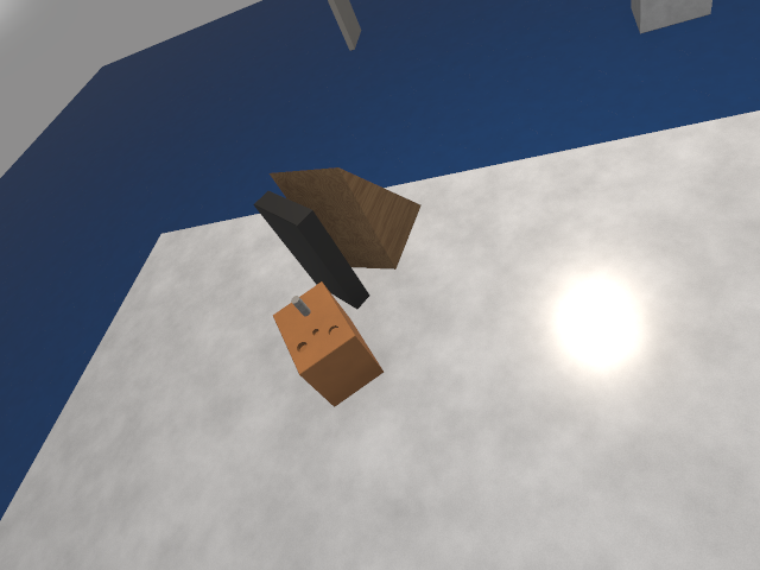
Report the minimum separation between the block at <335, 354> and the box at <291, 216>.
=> 1.3 centimetres
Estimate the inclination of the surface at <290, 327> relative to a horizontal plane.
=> 0°
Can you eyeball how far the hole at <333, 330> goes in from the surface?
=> 0.3 centimetres
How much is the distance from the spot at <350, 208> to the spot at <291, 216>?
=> 6.5 centimetres
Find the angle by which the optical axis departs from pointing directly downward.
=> 44°
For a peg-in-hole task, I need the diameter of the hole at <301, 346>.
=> 1.1 centimetres
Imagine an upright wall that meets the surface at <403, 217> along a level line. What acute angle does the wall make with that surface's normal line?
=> 90°
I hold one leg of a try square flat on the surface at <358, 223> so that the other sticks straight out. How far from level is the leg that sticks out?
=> 0°
